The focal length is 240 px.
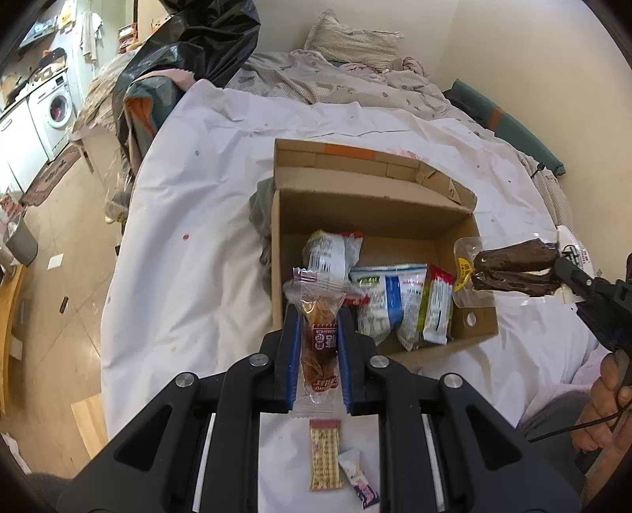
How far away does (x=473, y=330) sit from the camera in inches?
11.25

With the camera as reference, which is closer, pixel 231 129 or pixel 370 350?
pixel 370 350

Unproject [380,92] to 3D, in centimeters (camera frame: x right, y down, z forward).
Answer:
(23.5, -59.2, 73.7)

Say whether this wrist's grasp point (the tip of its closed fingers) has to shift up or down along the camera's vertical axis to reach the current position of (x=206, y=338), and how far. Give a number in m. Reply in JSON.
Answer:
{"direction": "down", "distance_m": 0.070}

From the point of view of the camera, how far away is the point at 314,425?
0.225 meters

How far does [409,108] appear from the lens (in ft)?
2.510

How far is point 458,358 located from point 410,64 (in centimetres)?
153.6

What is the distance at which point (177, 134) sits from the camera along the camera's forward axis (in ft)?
1.148

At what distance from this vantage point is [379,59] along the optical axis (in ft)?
3.645

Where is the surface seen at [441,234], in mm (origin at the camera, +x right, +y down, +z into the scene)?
(204, -31, 364)

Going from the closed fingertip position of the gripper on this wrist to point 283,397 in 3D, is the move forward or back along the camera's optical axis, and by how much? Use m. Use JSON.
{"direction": "back", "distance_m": 0.066}

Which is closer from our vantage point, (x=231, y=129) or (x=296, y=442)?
(x=296, y=442)

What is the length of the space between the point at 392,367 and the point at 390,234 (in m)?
0.306

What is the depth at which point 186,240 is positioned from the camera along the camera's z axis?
0.325 meters

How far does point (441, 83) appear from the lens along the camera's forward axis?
125.7 centimetres

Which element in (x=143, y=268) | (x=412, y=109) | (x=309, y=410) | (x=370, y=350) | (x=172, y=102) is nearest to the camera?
(x=370, y=350)

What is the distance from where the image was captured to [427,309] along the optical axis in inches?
11.28

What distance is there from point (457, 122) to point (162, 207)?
105.1 cm

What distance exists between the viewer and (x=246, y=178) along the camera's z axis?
430 millimetres

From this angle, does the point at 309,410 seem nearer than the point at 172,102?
Yes

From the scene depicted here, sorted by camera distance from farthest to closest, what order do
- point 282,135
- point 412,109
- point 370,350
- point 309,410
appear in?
point 412,109 → point 282,135 → point 309,410 → point 370,350

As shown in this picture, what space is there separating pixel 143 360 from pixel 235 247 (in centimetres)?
21.1

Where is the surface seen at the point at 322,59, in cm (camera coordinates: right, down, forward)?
(2.4, -97.0, 93.7)

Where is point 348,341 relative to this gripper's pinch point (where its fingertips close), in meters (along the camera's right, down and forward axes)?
(0.012, -0.001, -0.043)

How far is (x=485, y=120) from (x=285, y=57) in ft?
3.726

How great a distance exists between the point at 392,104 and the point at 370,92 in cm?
8.9

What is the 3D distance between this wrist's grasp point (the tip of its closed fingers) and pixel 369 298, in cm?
16.4
